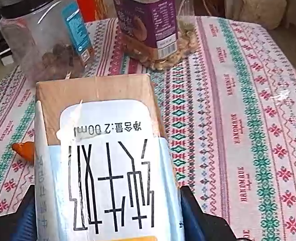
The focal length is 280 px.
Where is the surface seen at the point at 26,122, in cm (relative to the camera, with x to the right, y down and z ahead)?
(-17.5, 0.3, 37.4)

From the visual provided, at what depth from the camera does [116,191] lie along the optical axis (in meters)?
0.093

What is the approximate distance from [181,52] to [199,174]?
0.200m

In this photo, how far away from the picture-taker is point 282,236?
223 mm

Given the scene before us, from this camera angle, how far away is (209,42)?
1.439 feet

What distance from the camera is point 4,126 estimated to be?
375 mm

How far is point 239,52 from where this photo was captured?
405 mm

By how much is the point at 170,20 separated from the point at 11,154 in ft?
0.907

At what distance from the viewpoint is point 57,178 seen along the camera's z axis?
0.302 ft

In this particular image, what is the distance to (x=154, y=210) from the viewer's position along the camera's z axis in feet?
0.305

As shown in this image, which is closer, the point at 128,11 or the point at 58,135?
the point at 58,135

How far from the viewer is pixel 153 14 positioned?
0.335 m

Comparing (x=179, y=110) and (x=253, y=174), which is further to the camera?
(x=179, y=110)

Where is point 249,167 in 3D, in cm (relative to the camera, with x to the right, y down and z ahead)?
(11.0, 4.9, 28.1)

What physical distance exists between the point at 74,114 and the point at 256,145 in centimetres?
24.5

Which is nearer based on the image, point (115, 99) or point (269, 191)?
point (115, 99)

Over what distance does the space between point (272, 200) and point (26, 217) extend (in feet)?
0.778
